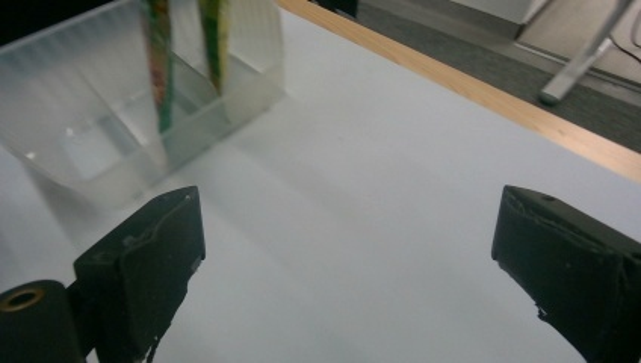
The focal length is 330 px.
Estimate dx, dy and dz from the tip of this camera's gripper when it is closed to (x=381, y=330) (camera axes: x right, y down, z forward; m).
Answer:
(0.033, 0.095, 0.110)

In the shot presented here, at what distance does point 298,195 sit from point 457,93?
23.0 cm

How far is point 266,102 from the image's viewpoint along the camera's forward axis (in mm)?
341

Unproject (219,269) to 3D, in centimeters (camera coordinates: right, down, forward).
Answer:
(-7.7, 6.8, 25.2)

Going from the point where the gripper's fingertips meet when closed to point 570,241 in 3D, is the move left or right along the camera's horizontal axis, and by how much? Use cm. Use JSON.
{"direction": "right", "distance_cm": 4.2}

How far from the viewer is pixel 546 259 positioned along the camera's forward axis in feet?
0.235

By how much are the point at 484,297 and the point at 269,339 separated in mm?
153

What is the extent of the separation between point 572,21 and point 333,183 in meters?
1.826

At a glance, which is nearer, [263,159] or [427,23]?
[263,159]

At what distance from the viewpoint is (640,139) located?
111.7 centimetres

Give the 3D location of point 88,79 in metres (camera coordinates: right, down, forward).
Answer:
(-0.231, -0.102, 0.326)

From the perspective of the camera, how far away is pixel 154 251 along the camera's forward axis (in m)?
0.067

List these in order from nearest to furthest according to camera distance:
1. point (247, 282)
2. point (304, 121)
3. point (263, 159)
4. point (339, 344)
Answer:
1. point (339, 344)
2. point (247, 282)
3. point (263, 159)
4. point (304, 121)

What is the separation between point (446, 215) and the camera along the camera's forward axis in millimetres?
270

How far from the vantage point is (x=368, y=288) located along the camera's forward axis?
23.9 centimetres

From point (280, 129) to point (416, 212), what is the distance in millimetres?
155

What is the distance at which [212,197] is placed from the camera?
0.289 metres

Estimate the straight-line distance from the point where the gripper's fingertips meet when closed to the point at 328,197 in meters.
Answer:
0.172

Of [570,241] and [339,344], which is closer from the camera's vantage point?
[570,241]

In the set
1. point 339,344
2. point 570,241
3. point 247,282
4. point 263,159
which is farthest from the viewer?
point 263,159

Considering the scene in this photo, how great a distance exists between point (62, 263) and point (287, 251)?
180 millimetres

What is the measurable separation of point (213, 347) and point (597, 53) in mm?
1695

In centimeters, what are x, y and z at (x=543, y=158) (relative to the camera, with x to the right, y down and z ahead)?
(20.6, -2.1, 30.0)

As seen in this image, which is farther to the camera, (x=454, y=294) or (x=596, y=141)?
(x=596, y=141)

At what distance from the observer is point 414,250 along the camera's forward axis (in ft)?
0.833

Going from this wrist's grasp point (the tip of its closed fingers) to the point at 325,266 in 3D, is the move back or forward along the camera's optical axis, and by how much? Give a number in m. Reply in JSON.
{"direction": "forward", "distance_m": 0.137}

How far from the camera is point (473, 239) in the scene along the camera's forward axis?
25.7cm
